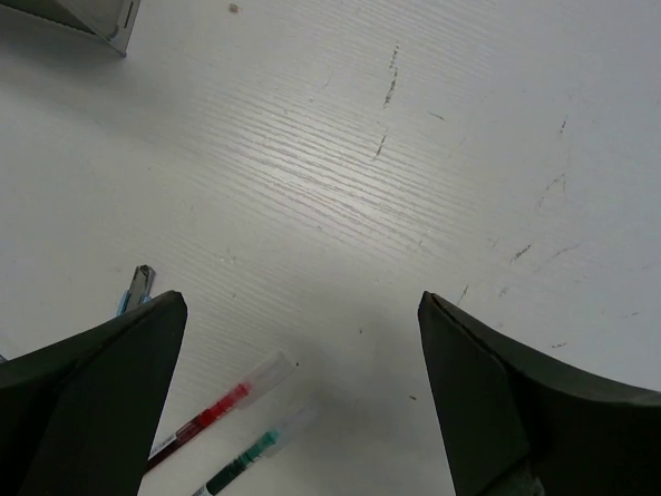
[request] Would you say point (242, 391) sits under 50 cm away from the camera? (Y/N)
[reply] Y
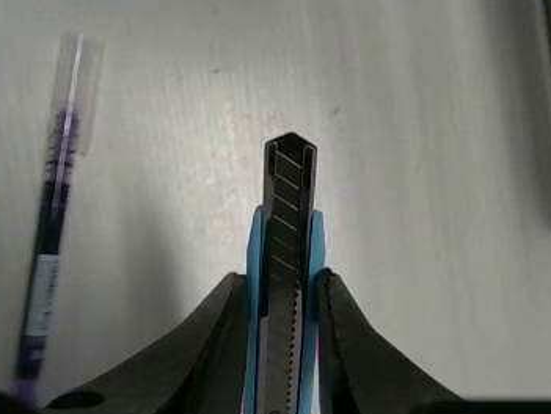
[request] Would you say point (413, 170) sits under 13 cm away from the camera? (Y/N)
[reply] N
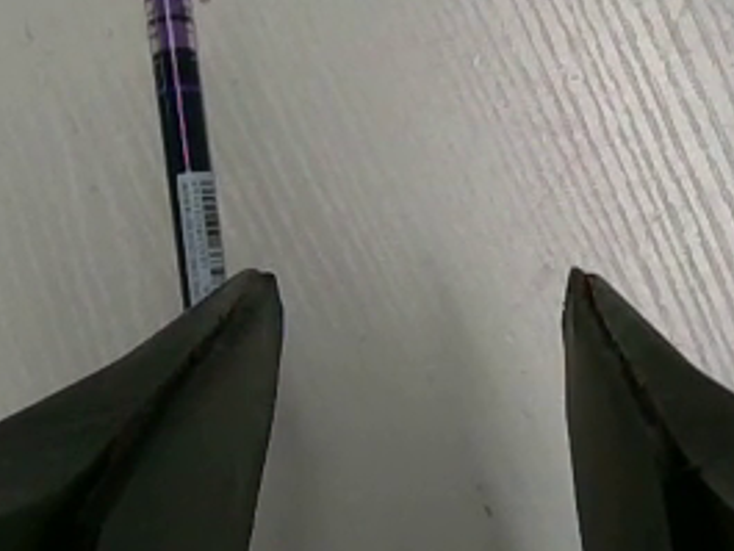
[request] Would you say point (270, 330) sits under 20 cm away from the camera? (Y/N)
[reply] Y
